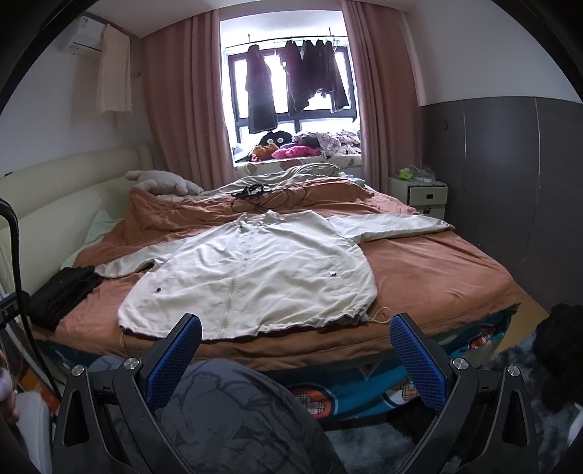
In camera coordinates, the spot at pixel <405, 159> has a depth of 1.9 m.
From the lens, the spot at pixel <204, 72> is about 1.5 m away.
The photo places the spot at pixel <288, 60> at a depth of 1.8 m.
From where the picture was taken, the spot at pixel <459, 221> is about 1.5 m away.
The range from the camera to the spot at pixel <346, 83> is 2.1 m.
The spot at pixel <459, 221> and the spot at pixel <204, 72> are 2.6 m apart.
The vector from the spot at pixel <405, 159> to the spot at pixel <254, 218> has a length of 1.7 m.
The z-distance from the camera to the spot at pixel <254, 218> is 1.1 m.
